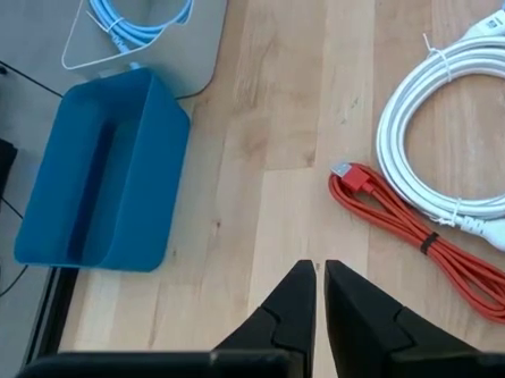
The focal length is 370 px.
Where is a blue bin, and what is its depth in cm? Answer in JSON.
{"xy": [95, 225], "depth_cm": 38.9}
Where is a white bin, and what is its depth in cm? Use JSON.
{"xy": [179, 55], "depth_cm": 34.9}
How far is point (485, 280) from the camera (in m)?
0.220
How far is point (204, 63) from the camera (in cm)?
38.3
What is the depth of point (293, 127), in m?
0.329
